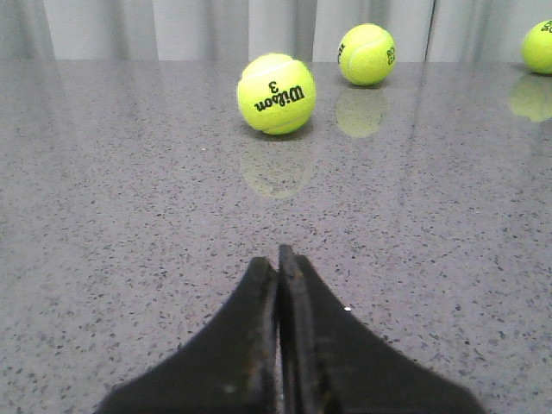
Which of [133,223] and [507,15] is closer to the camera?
[133,223]

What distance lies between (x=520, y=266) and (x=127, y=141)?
0.30m

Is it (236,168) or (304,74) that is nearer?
(236,168)

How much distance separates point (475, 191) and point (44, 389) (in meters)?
0.26

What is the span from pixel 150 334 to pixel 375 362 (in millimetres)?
136

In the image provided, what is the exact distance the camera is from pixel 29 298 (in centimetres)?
20.0

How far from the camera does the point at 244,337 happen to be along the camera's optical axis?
3.03 inches

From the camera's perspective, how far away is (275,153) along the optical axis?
34.0 centimetres

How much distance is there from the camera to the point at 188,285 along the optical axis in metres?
0.21

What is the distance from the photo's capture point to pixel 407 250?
0.754 ft

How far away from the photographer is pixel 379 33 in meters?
0.47

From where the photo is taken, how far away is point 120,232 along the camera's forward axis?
24.6 cm

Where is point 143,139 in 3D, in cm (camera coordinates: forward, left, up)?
(36.8, 11.6, 4.2)

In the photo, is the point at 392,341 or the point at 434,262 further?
the point at 434,262

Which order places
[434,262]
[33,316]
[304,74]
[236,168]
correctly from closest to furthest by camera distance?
1. [33,316]
2. [434,262]
3. [236,168]
4. [304,74]

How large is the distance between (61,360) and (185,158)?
18.9cm

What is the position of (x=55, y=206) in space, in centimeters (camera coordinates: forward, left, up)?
(27.2, 14.1, -1.2)

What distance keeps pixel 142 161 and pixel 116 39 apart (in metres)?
0.38

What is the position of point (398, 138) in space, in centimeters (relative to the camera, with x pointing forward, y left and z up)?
(36.7, -10.6, 4.3)

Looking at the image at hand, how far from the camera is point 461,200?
0.903ft

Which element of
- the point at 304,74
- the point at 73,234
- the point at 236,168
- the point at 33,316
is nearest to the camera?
the point at 33,316

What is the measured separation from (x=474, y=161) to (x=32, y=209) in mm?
312

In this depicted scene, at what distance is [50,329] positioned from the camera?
0.18 metres
